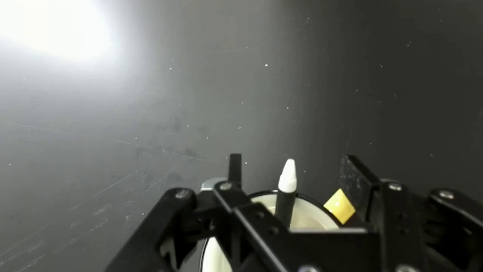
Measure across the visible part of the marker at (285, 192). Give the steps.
Real size ≈ 1.1 cm
Opposite edges: (277, 191), (296, 194)
Size in pixels = √((296 − 277)² + (194 − 191)²) = 19 px
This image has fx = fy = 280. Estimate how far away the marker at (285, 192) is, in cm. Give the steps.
Depth = focal length × real size ÷ size in pixels = 280 × 1.1 ÷ 19 = 16.2 cm
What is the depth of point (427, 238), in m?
0.116
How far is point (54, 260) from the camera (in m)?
0.296
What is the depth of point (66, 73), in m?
0.385
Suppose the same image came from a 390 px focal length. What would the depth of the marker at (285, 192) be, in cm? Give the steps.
Depth = focal length × real size ÷ size in pixels = 390 × 1.1 ÷ 19 = 22.6 cm
